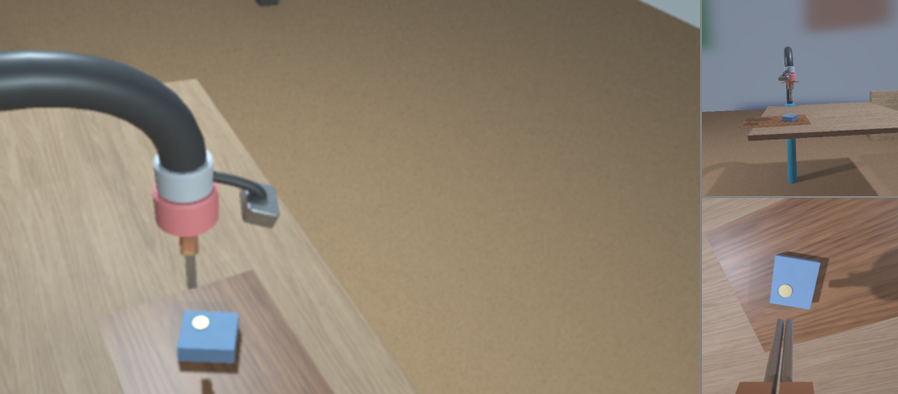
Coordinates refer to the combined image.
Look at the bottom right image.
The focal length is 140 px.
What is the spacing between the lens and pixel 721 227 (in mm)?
228

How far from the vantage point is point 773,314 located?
281 mm

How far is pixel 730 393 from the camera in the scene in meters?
0.354

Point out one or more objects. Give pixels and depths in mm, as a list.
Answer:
- coin [785, 290]: 231 mm
- box [795, 278]: 227 mm

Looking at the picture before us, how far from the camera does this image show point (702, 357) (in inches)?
12.42

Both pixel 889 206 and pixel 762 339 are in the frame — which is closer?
pixel 889 206

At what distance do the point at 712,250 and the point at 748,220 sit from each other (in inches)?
3.14

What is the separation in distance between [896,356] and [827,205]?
32.7cm

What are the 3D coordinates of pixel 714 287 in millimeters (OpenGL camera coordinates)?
(-161, 17, -261)

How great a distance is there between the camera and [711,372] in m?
0.331

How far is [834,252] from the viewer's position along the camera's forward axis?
244 millimetres

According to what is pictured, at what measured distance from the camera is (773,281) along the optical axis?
22.8 cm

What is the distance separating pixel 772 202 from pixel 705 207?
10.6 cm

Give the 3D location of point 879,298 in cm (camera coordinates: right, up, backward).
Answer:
(14.6, -0.5, -27.2)

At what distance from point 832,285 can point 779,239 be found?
0.398 ft

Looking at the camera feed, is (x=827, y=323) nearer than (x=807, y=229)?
No

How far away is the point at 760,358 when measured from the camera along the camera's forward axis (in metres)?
0.317
